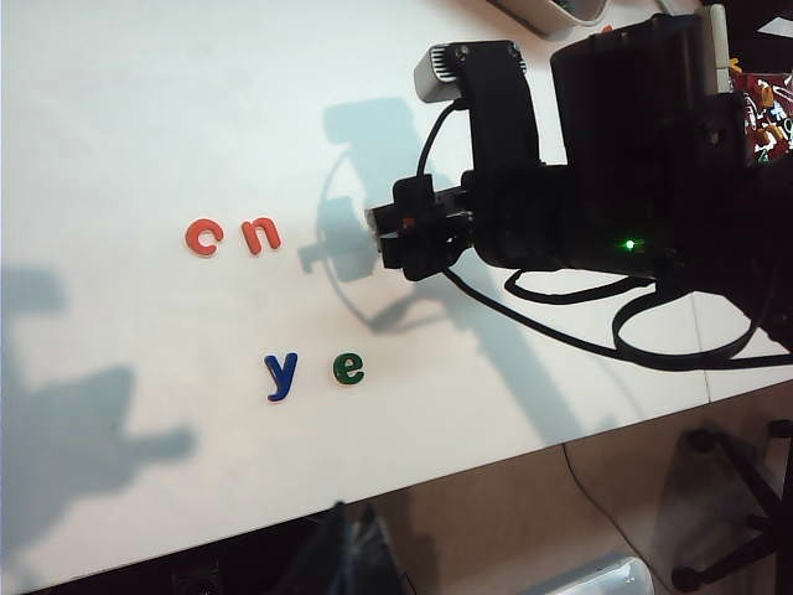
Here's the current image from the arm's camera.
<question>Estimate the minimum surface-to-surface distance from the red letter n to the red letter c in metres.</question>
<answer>0.014 m</answer>
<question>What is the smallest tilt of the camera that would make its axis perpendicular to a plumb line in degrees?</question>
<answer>62°</answer>
